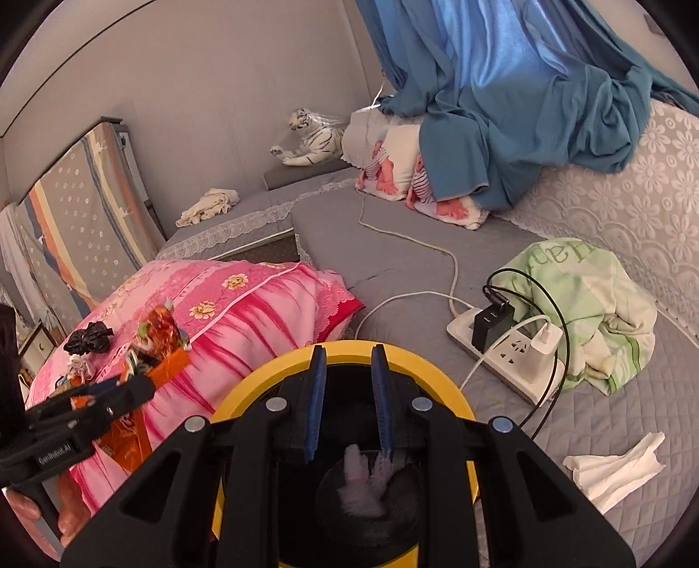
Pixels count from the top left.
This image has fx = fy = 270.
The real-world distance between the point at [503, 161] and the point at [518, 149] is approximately 0.059 m.
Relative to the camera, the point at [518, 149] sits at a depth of 0.544 m.
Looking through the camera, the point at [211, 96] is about 1.690 m away.
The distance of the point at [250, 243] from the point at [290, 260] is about 0.269 m.
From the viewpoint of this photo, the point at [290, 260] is 1.610 m away.
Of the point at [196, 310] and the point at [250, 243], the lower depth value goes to the point at [196, 310].
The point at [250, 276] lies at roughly 0.446 m from the camera.
